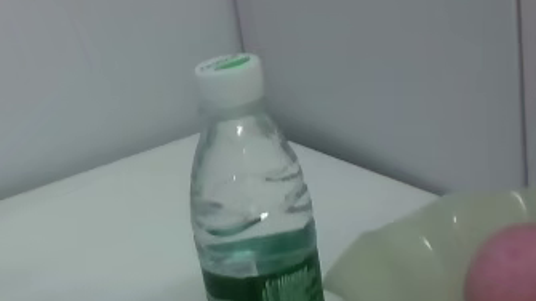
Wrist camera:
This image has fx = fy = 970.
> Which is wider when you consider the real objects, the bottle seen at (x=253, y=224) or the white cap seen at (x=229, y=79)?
bottle
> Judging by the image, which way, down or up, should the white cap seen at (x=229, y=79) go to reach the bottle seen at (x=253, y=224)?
down
